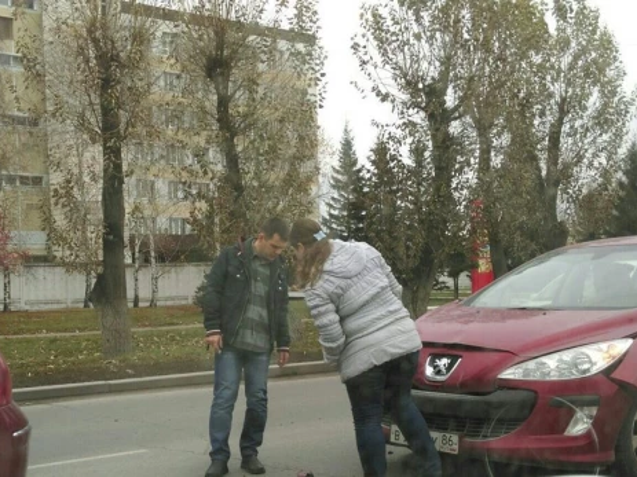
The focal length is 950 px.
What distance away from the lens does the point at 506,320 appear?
6278 mm

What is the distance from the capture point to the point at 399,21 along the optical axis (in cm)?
2175

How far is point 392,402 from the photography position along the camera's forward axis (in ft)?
18.7

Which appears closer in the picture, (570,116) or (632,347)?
(632,347)

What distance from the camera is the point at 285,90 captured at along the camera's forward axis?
18651mm

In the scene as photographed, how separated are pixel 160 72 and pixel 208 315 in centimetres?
1248

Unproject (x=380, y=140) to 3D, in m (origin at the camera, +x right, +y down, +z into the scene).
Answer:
(1.43, -2.26, 21.92)

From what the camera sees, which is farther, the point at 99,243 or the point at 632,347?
the point at 99,243

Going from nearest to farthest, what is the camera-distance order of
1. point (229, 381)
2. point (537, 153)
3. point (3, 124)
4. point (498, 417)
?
1. point (498, 417)
2. point (229, 381)
3. point (537, 153)
4. point (3, 124)

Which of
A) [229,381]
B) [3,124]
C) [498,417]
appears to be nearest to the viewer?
[498,417]

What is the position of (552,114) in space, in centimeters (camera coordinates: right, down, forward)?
(852, -451, 3458)

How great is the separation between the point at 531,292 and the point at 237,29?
11956mm

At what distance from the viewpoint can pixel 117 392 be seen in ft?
41.3

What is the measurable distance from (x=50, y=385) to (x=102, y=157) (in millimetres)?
4672

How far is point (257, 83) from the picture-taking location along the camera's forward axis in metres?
18.0

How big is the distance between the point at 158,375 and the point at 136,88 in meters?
4.73

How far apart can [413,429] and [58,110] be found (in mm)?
10941

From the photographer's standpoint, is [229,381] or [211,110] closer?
[229,381]

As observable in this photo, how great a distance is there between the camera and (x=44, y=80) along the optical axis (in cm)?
1561

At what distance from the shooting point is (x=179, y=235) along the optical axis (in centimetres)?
5006

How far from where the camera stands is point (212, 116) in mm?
18294

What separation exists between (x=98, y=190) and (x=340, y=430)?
16847 mm

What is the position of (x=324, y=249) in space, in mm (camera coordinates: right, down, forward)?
(34, 67, 5786)
